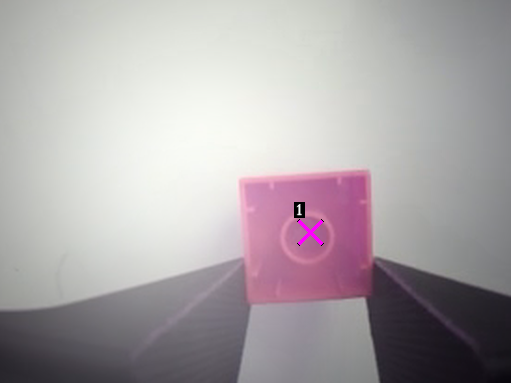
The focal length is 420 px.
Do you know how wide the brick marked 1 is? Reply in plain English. The real-world width of the brick marked 1 is close to 3.3 cm.
